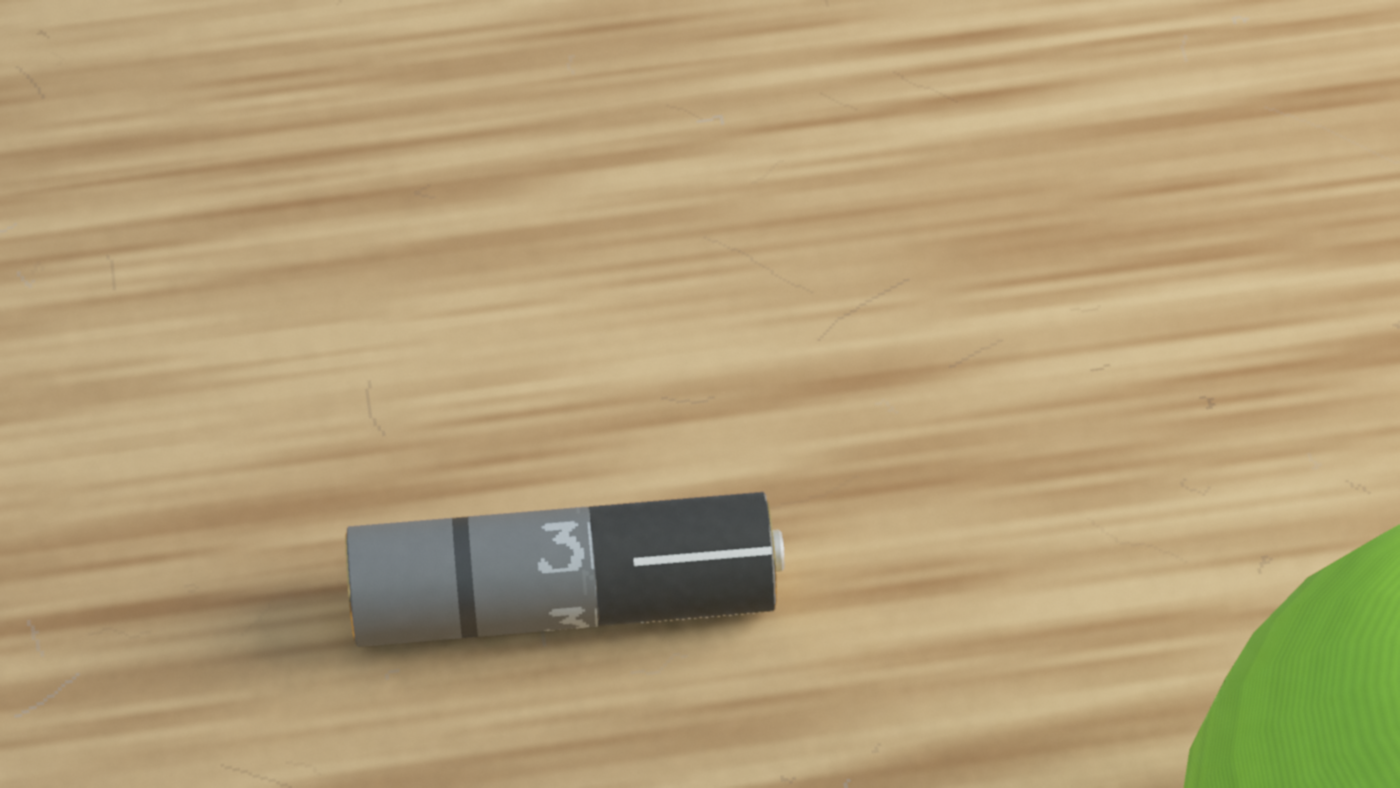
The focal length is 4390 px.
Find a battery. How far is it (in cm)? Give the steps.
Position in the image: (562, 568)
Edges: (348, 586), (783, 550)
Size in pixels = sqrt((783 - 348)^2 + (586 - 550)^2) = 436 px
Real size: about 5.1 cm
Depth = focal length * real size / size in pixels = 4390 * 5.1 / 436 = 51.4 cm
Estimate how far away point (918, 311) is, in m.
0.554
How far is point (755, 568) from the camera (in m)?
0.514
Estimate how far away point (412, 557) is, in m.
0.512
